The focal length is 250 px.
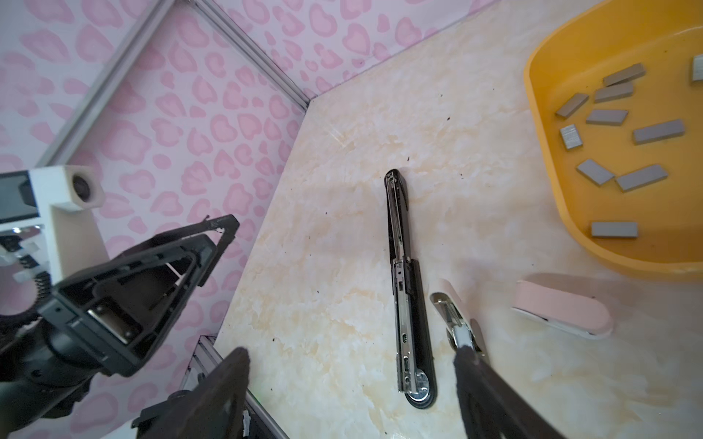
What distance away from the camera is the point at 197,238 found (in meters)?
0.168

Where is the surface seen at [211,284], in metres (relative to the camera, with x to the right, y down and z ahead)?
(-0.376, 0.166, 0.673)

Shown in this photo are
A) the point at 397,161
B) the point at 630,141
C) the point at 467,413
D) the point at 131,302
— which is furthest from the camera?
the point at 397,161

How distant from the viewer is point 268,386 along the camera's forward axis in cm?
42.0

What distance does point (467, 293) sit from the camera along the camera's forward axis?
0.274 metres

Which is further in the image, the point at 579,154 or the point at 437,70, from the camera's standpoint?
the point at 437,70

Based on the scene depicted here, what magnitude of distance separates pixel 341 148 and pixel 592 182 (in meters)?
0.426

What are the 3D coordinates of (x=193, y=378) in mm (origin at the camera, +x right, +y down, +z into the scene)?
(-378, 359, 594)

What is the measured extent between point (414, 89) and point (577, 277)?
386 mm

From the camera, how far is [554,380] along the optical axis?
8.08 inches

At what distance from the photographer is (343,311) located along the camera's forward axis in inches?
14.89

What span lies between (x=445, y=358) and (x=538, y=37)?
41.3 cm

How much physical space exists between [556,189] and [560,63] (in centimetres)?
16.5

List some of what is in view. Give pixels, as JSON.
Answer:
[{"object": "staples", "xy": [658, 131]}]

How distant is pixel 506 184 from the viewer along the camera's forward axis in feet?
0.956

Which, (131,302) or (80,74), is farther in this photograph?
(80,74)

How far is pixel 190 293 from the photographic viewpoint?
0.169 metres

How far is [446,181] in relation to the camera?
346 mm
